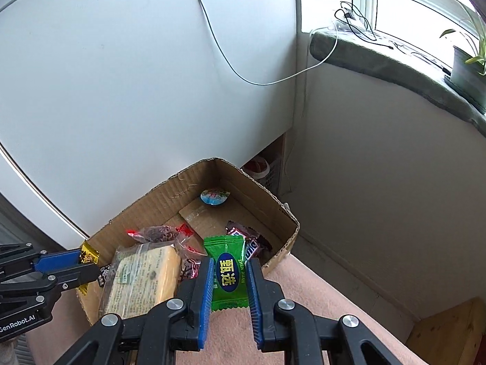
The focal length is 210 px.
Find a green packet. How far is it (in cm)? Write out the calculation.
Pixel: (226, 250)
Edge pixels: (223, 235), (231, 307)
Size in the image = sqrt((231 - 223)^2 + (307 - 235)^2) = 72 px
Physical size: about 4.3 cm
Distance from the camera = focal length * physical size / size in the image = 210 * 4.3 / 72 = 12.5 cm
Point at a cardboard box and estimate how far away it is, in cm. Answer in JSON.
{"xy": [174, 202], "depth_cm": 31.0}
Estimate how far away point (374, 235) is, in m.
0.63
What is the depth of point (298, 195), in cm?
84.0
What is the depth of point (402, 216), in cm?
48.5
